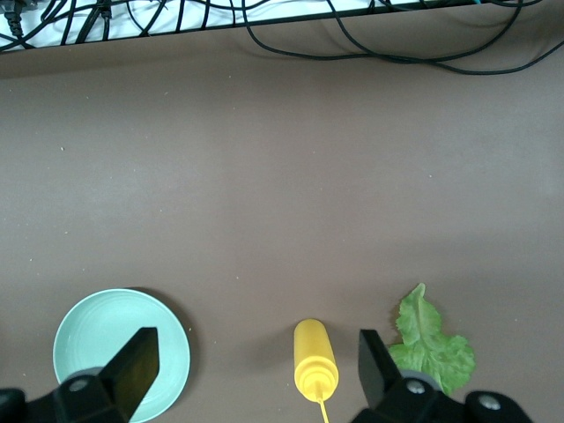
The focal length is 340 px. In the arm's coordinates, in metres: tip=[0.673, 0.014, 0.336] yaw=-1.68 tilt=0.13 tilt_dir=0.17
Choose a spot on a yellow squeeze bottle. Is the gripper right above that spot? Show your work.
Yellow squeeze bottle: at (315, 374)
Spot straight below the gripper: (283, 256)
Gap right in the image ≈ 0.036 m
Gap up in the image ≈ -0.106 m
Image right, in the arm's axes = (cos(yaw), sin(yaw)) = (cos(-1.68), sin(-1.68)) = (-0.109, -0.994)
Image up, in the arm's axes = (-sin(yaw), cos(yaw)) = (0.994, -0.109)
Move = gap right · image right + gap up · image up = 0.036 · (-0.109, -0.994) + (-0.106) · (0.994, -0.109) = (-0.109, -0.024) m
Goal = tip + move = (0.673, 0.014) + (-0.109, -0.024) = (0.564, -0.010) m
Distance to move = √((-0.109)² + (-0.024)²) = 0.112 m
Lined up (within 0.02 m)? 0.112 ≥ 0.02, so no
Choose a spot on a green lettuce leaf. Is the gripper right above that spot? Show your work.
Green lettuce leaf: at (434, 352)
Spot straight below the gripper: (283, 256)
Gap right in the image ≈ 0.213 m
Gap up in the image ≈ -0.141 m
Image right, in the arm's axes = (cos(yaw), sin(yaw)) = (cos(-1.68), sin(-1.68)) = (-0.109, -0.994)
Image up, in the arm's axes = (-sin(yaw), cos(yaw)) = (0.994, -0.109)
Move = gap right · image right + gap up · image up = 0.213 · (-0.109, -0.994) + (-0.141) · (0.994, -0.109) = (-0.163, -0.196) m
Goal = tip + move = (0.673, 0.014) + (-0.163, -0.196) = (0.510, -0.182) m
Distance to move = √((-0.163)² + (-0.196)²) = 0.255 m
Lined up (within 0.02 m)? 0.255 ≥ 0.02, so no
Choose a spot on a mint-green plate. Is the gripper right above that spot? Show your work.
Mint-green plate: at (102, 322)
Spot straight below the gripper: (283, 256)
Gap right in the image ≈ -0.271 m
Gap up in the image ≈ -0.094 m
Image right, in the arm's axes = (cos(yaw), sin(yaw)) = (cos(-1.68), sin(-1.68)) = (-0.109, -0.994)
Image up, in the arm's axes = (-sin(yaw), cos(yaw)) = (0.994, -0.109)
Move = gap right · image right + gap up · image up = -0.271 · (-0.109, -0.994) + (-0.094) · (0.994, -0.109) = (-0.064, 0.280) m
Goal = tip + move = (0.673, 0.014) + (-0.064, 0.280) = (0.609, 0.294) m
Distance to move = √((-0.064)² + 0.280²) = 0.287 m
Lined up (within 0.02 m)? 0.287 ≥ 0.02, so no
